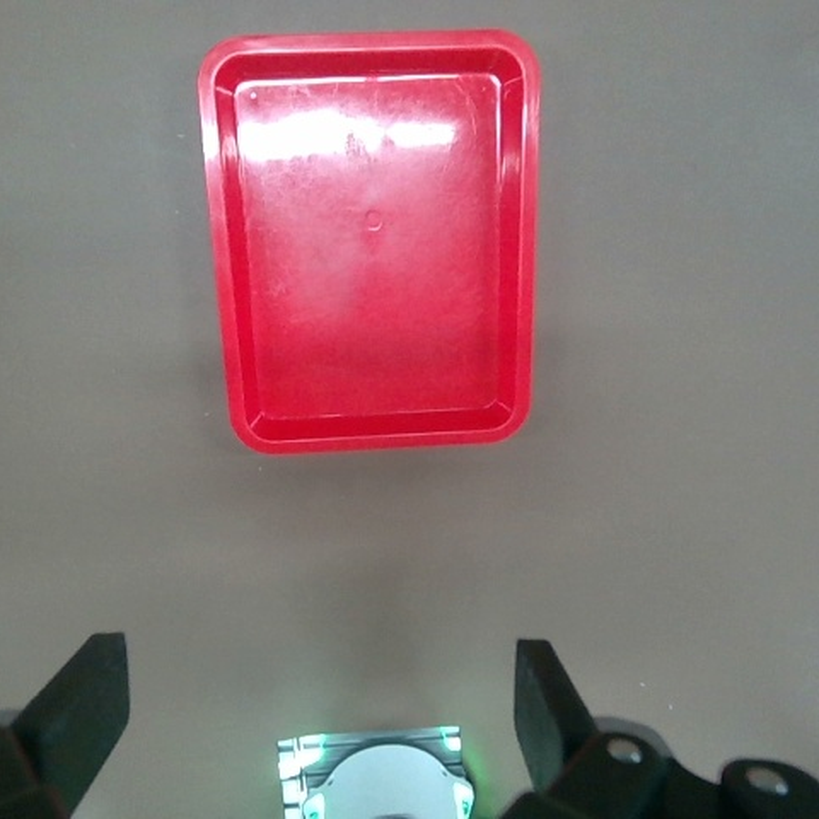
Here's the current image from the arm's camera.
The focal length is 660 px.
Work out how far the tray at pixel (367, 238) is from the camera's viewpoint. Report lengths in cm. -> Approx. 56.3 centimeters
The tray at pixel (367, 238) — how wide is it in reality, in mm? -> Approx. 263 millimeters
